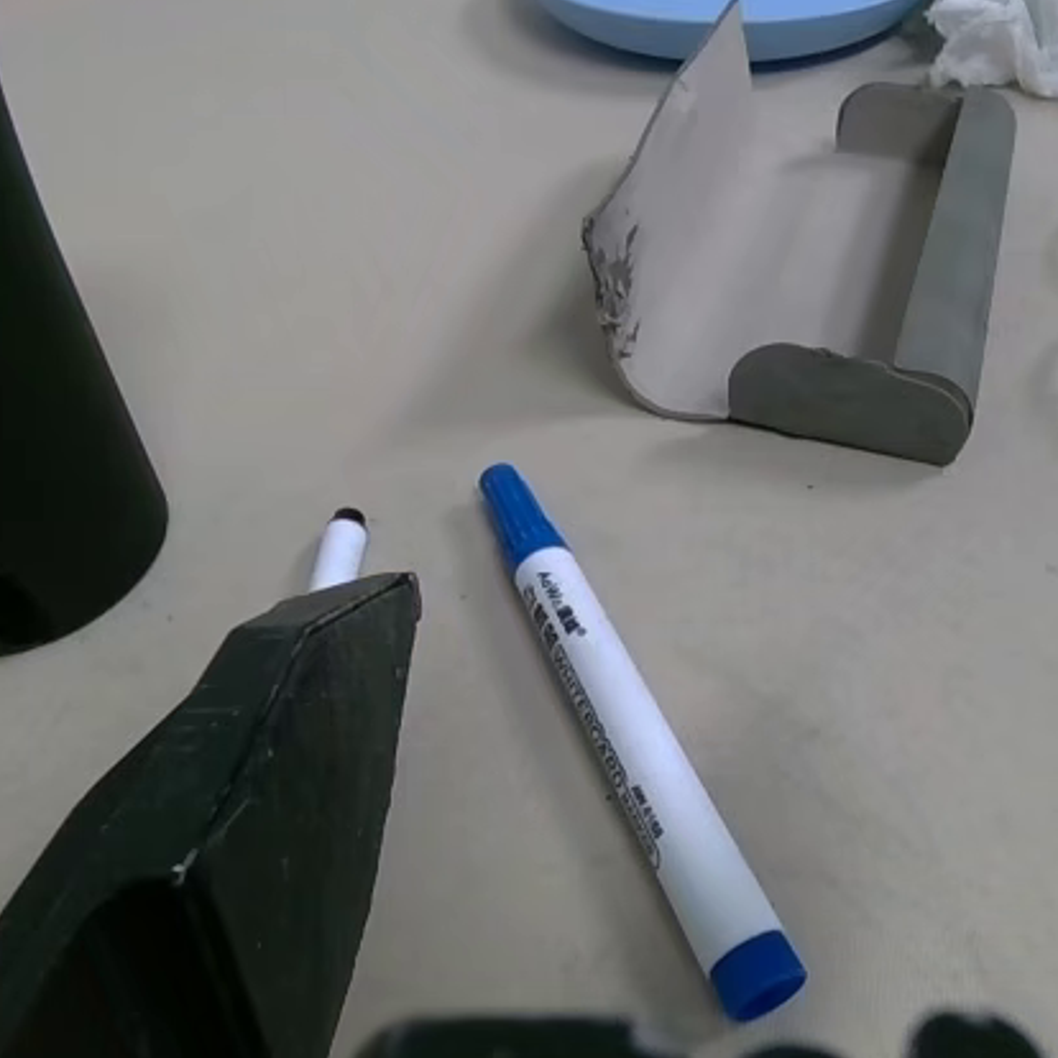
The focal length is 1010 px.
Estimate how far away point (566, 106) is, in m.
0.327
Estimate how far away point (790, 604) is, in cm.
17.8
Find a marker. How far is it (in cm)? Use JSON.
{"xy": [734, 928], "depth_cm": 12.7}
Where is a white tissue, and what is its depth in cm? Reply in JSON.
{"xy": [1033, 8], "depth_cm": 33.1}
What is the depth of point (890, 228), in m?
0.267
